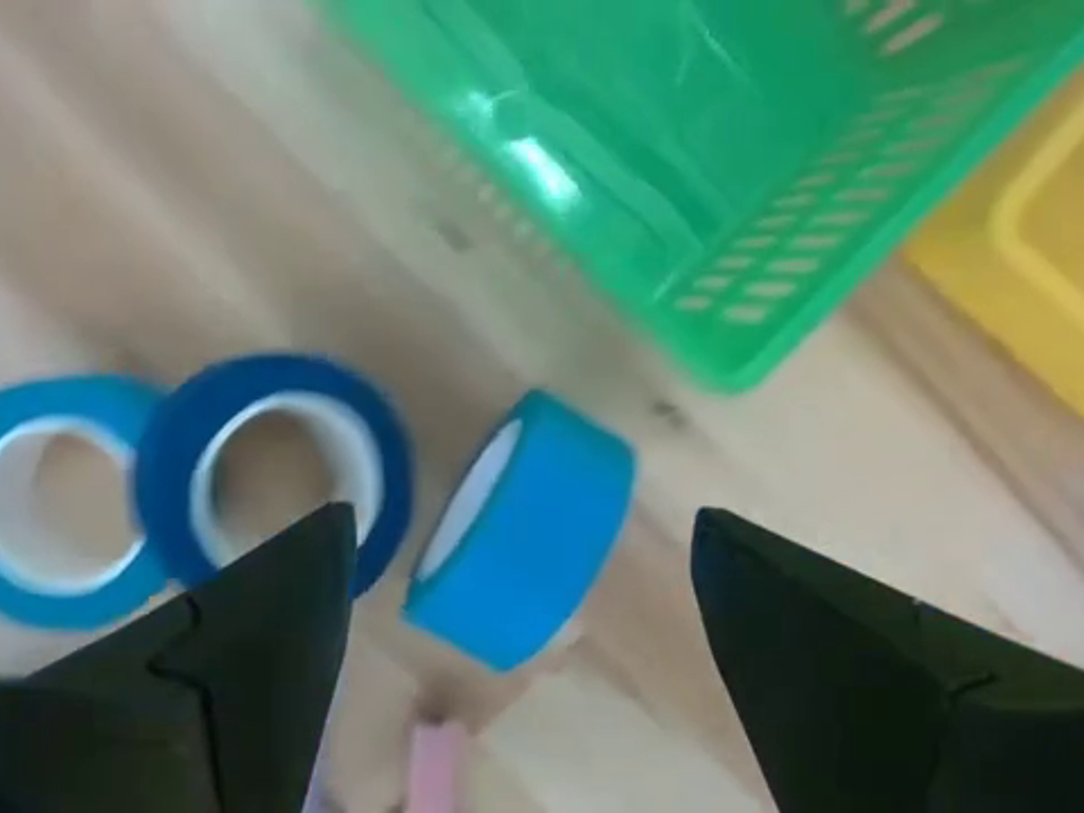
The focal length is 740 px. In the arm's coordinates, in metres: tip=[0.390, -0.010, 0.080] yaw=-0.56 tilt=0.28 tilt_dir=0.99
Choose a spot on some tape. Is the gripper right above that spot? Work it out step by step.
Tape: at (525, 538)
Going straight down, the gripper lands at: (511, 493)
Offset right in the picture ≈ 0.003 m
Offset up in the picture ≈ -0.009 m
Picture right, in the arm's axes = (cos(yaw), sin(yaw)) = (cos(-0.56), sin(-0.56)) = (0.847, -0.531)
Picture up, in the arm's axes = (-sin(yaw), cos(yaw)) = (0.531, 0.847)
Move = offset right × picture right + offset up × picture up = 0.003 × (0.847, -0.531) + (-0.009) × (0.531, 0.847) = (-0.002, -0.009) m
Target = tip + move = (0.390, -0.010) + (-0.002, -0.009) = (0.388, -0.019) m
Length of the move = √((-0.002)² + (-0.009)²) = 0.009 m
Lined up (within 0.02 m)? 0.009 < 0.02, so yes
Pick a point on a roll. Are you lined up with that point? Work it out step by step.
Roll: at (247, 387)
Going straight down, the gripper lands at: (511, 493)
Offset right in the picture ≈ -0.056 m
Offset up in the picture ≈ 0.019 m
Picture right, in the arm's axes = (cos(yaw), sin(yaw)) = (cos(-0.56), sin(-0.56)) = (0.847, -0.531)
Picture up, in the arm's axes = (-sin(yaw), cos(yaw)) = (0.531, 0.847)
Move = offset right × picture right + offset up × picture up = -0.056 × (0.847, -0.531) + 0.019 × (0.531, 0.847) = (-0.037, 0.046) m
Target = tip + move = (0.390, -0.010) + (-0.037, 0.046) = (0.353, 0.036) m
Length of the move = √((-0.037)² + 0.046²) = 0.059 m
Lined up (within 0.02 m)? 0.059 ≥ 0.02, so no
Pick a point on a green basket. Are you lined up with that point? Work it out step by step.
Green basket: at (723, 138)
Going straight down, the gripper lands at: (511, 493)
Offset right in the picture ≈ 0.059 m
Offset up in the picture ≈ 0.084 m
Picture right, in the arm's axes = (cos(yaw), sin(yaw)) = (cos(-0.56), sin(-0.56)) = (0.847, -0.531)
Picture up, in the arm's axes = (-sin(yaw), cos(yaw)) = (0.531, 0.847)
Move = offset right × picture right + offset up × picture up = 0.059 × (0.847, -0.531) + 0.084 × (0.531, 0.847) = (0.095, 0.040) m
Target = tip + move = (0.390, -0.010) + (0.095, 0.040) = (0.485, 0.030) m
Length of the move = √(0.095² + 0.040²) = 0.103 m
Lined up (within 0.02 m)? 0.103 ≥ 0.02, so no
